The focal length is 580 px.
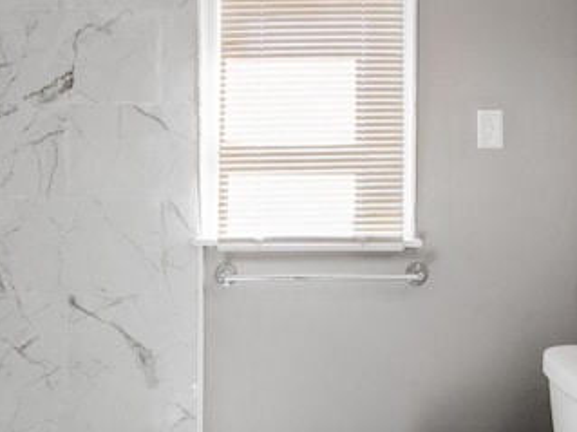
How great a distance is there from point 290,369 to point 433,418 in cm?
46

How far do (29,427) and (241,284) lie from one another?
776 mm

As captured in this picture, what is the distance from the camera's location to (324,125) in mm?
1770

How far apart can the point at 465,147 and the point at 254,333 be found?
0.85 metres

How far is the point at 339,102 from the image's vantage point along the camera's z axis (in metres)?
1.77

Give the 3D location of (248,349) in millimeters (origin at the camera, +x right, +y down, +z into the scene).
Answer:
(-120, 409, 1780)

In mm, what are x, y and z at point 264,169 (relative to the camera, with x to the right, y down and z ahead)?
(-70, -142, 1777)

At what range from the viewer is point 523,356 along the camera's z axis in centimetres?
174

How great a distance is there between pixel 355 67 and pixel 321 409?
1.04m

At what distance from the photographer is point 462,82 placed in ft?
5.74

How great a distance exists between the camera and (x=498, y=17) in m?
1.75

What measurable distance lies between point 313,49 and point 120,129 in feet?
2.07

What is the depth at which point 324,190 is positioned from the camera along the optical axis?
177 centimetres

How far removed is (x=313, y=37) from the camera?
5.84 ft

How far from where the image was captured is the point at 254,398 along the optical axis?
1.77 m

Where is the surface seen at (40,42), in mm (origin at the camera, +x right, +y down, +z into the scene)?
(-746, -523, 1797)

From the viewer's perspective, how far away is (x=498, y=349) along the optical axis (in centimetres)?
174

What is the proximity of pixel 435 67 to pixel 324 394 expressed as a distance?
1043 millimetres
